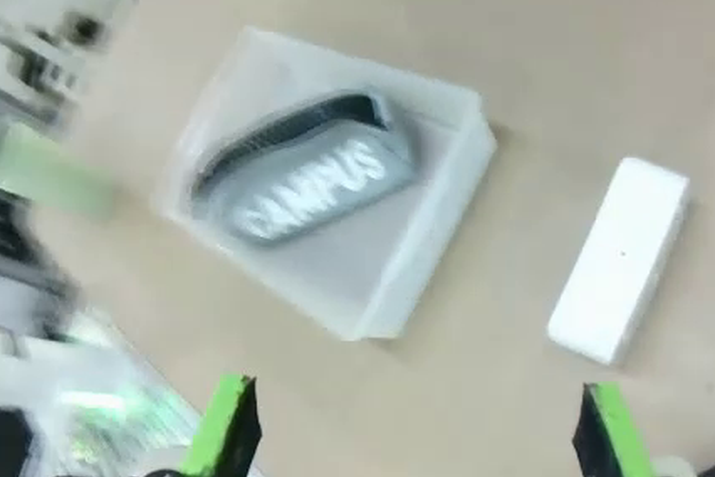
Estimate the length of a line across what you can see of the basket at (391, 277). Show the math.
Physical size ≈ 21.3 cm
Opposite edges: (264, 284), (378, 64)
Apparent size = √((378 − 264)² + (284 − 64)²) = 248 px
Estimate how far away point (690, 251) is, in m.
0.408
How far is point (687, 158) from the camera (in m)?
0.431
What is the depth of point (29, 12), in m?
3.097
